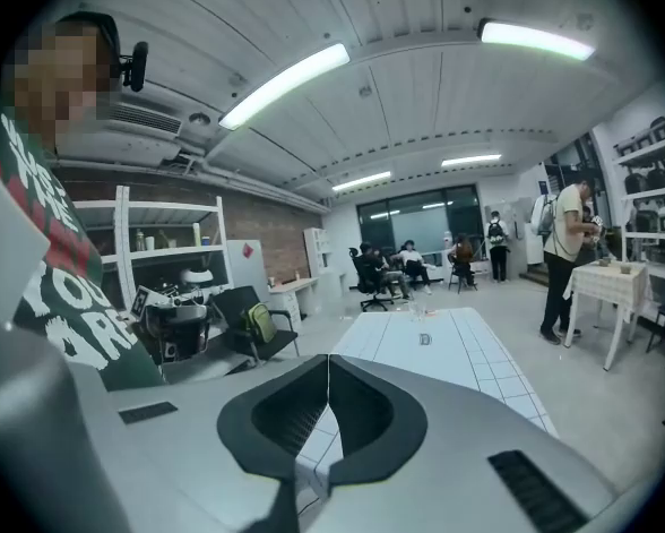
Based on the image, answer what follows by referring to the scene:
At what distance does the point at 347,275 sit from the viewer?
16.135 feet

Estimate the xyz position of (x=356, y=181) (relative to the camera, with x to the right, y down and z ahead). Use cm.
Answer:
(46.2, -163.1, 305.9)

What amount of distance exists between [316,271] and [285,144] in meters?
2.723

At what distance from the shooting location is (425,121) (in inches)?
71.40

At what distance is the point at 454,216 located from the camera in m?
3.877

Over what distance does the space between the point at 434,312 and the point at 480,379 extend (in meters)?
0.484

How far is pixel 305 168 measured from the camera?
9.458ft

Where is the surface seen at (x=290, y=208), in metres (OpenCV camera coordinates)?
(-0.974, -1.326, 3.750)

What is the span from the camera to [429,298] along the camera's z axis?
3014 millimetres

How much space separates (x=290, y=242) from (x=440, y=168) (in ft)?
13.031

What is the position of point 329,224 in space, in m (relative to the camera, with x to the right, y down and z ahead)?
(-0.086, -1.246, 4.981)

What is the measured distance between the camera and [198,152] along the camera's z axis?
1481mm

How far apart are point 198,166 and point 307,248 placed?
2811 mm

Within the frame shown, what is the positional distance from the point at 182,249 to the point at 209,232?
93.5 cm

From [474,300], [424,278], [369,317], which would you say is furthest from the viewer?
[424,278]

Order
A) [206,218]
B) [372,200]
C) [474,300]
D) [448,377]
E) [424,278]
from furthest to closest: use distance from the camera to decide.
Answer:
[372,200], [424,278], [474,300], [206,218], [448,377]

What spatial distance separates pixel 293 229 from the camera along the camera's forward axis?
379.4 centimetres

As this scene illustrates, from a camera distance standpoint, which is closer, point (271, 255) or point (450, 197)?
point (271, 255)

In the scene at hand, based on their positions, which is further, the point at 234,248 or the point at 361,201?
the point at 361,201

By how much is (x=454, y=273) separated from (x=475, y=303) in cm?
94.7

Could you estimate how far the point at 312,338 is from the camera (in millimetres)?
2321

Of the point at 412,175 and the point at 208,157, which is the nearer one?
the point at 208,157

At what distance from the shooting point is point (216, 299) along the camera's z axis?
1.395m
